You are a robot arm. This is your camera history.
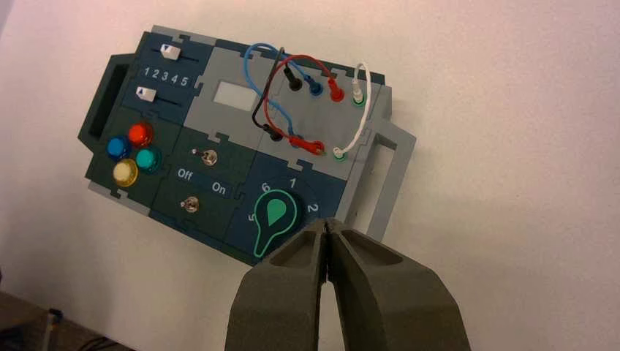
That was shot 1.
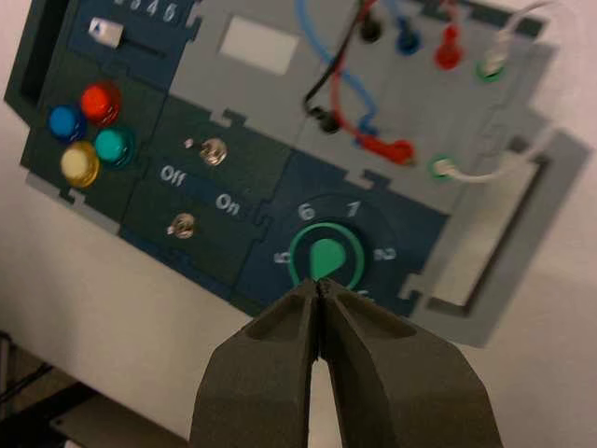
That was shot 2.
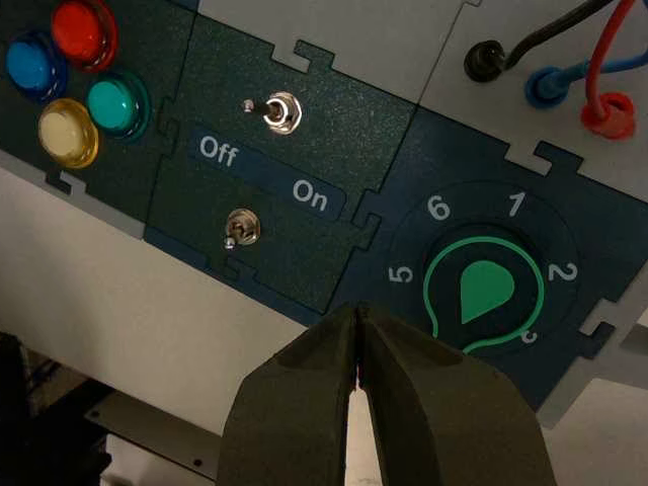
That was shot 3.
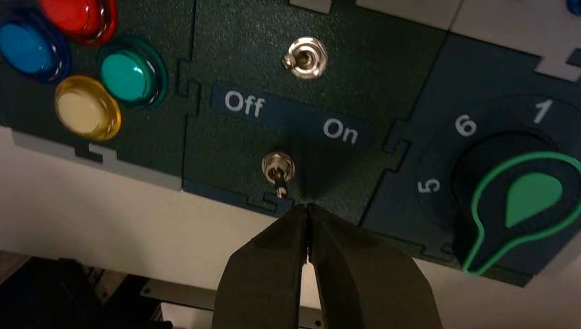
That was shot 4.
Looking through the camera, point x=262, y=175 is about 15.3 cm away.
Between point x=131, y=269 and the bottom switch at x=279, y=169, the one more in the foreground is the bottom switch at x=279, y=169.
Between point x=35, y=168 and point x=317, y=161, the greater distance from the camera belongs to point x=35, y=168.
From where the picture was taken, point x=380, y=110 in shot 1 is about 29.9 cm away.
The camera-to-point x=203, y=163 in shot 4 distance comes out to 15.5 cm.
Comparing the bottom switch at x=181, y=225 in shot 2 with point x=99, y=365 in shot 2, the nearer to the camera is the bottom switch at x=181, y=225 in shot 2.
